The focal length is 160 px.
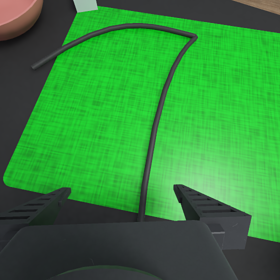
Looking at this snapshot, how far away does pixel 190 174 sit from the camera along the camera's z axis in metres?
0.176

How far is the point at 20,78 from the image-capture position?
0.212 meters

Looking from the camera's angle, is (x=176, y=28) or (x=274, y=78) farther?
(x=176, y=28)

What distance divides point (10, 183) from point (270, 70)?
13.89 inches

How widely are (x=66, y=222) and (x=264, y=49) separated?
0.342 m

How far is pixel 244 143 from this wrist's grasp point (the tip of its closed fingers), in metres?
0.153

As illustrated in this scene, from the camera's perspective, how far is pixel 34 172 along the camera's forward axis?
0.570 feet

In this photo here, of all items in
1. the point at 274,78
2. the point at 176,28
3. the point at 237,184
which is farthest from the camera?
the point at 176,28

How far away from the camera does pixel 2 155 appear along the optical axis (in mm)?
180

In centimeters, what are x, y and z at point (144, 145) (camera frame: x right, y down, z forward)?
(0.5, 0.6, 18.5)

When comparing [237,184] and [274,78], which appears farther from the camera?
[274,78]

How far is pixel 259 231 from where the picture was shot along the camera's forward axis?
159 mm

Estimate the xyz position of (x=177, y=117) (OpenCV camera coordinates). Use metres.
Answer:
(0.046, -0.028, 0.197)

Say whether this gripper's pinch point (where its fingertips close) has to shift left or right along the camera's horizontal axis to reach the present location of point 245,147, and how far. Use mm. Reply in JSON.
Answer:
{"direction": "right", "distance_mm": 137}

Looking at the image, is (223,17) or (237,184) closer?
(237,184)

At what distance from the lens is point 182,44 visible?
9.22 inches

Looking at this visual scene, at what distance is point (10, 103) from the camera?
200 millimetres

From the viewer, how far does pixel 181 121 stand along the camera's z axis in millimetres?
195

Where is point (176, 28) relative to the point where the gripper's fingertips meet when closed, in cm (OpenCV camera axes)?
(6.9, -20.9, 11.9)

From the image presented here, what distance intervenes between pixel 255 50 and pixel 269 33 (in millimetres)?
45

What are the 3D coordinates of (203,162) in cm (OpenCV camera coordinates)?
(7.2, 2.5, 18.0)

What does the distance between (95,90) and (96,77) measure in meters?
0.020

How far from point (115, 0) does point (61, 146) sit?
0.254 metres

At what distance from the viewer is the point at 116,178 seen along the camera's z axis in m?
0.173

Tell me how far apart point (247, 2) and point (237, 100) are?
1.598 metres

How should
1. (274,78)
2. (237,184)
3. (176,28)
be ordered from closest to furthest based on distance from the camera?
(237,184), (274,78), (176,28)
